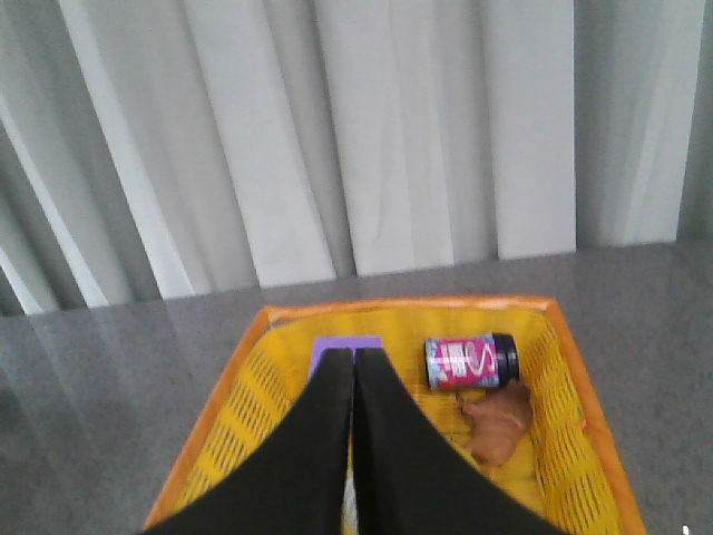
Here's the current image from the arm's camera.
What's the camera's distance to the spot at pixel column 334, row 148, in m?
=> 0.662 m
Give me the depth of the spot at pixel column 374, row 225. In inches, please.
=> 26.7 in
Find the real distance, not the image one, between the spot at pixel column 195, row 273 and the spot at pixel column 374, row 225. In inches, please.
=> 9.8 in
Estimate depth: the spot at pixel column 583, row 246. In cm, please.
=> 71.0 cm
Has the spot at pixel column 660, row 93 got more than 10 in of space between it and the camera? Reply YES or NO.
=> YES
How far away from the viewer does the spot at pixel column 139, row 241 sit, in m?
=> 0.720 m
